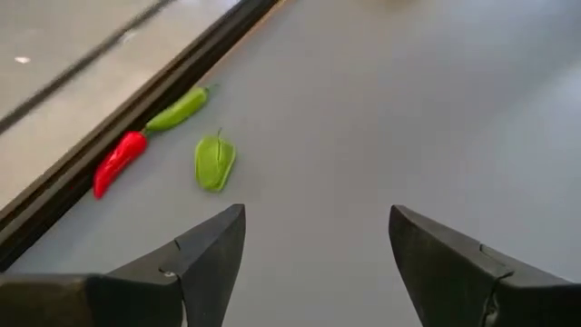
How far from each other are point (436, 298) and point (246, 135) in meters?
0.19

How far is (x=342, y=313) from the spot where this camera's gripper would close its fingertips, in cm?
9.9

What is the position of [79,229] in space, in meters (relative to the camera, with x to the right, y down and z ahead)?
(-0.145, 0.043, 0.198)

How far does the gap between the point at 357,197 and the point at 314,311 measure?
8.1cm

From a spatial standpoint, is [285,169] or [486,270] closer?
[486,270]

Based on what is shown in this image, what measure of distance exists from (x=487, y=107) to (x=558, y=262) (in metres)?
0.13

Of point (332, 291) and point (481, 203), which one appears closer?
point (332, 291)

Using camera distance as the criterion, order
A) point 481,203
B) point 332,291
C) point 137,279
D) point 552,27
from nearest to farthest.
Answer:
point 137,279, point 332,291, point 481,203, point 552,27

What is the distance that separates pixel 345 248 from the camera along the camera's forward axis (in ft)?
0.64

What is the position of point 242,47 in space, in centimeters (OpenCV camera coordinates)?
(-4.9, -11.5, 28.4)

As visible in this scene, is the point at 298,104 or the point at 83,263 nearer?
the point at 83,263

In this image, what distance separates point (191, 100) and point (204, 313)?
0.20m

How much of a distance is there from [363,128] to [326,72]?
0.07 metres

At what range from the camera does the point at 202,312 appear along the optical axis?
0.222 feet

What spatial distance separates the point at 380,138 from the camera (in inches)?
9.32

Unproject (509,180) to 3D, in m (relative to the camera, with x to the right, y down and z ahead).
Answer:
(0.164, 0.010, 0.221)

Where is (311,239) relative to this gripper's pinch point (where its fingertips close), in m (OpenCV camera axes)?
(0.002, 0.030, 0.088)

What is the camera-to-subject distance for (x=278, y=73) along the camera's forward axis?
0.881 feet

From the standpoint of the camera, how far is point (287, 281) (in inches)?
7.28

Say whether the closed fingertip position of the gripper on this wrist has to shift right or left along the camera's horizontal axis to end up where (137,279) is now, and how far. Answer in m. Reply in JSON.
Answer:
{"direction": "left", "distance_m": 0.040}

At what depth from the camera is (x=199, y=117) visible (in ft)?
0.80

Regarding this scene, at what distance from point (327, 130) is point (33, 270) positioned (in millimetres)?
222

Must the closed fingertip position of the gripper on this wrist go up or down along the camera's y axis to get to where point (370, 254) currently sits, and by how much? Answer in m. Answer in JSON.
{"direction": "down", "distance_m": 0.039}

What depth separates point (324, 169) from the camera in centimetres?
22.3

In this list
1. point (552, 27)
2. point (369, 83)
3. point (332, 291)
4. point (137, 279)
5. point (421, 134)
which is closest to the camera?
point (137, 279)

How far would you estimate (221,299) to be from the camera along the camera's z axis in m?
0.08

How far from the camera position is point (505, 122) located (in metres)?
0.25
